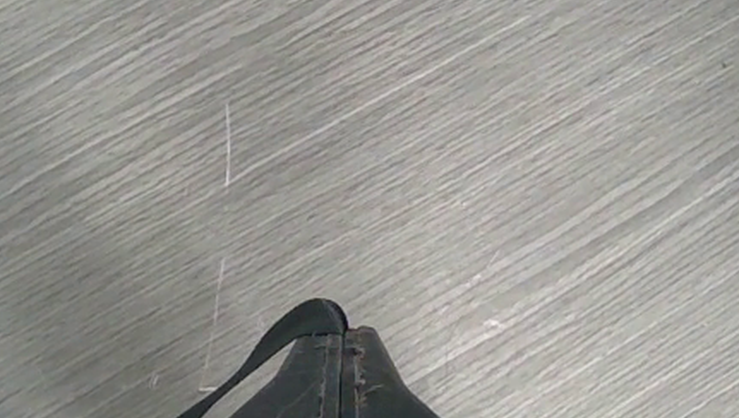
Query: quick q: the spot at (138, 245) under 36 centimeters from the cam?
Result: yes
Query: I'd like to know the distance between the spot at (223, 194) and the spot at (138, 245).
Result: around 3.3 centimeters
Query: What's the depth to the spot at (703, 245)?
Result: around 27.8 centimeters
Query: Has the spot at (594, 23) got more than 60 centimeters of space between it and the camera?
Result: no
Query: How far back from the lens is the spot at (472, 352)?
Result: around 25.9 centimeters
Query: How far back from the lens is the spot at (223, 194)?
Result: around 25.0 centimeters
